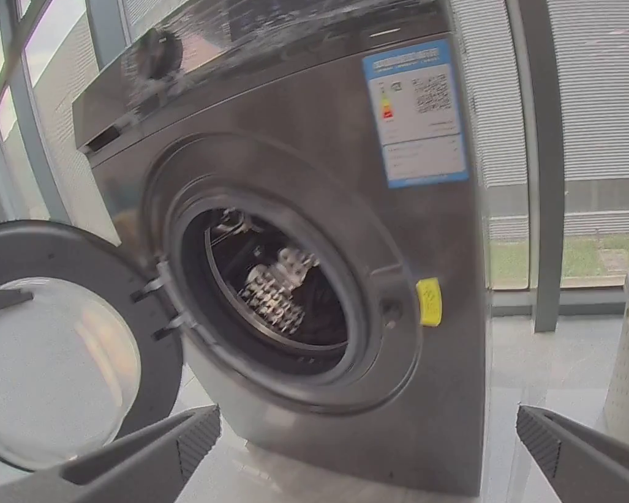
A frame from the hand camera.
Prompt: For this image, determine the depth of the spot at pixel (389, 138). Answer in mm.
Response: 244 mm

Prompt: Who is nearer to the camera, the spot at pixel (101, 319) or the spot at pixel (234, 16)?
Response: The spot at pixel (234, 16)

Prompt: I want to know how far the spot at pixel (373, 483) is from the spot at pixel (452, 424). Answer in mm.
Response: 315 mm

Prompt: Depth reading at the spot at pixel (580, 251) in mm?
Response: 700 mm

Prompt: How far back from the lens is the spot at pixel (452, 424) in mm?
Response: 368 mm

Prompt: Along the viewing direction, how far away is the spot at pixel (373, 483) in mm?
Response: 555 mm

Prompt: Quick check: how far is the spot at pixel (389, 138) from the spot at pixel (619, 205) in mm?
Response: 808 mm

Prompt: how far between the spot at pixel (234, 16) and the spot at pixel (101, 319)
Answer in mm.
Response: 449 mm

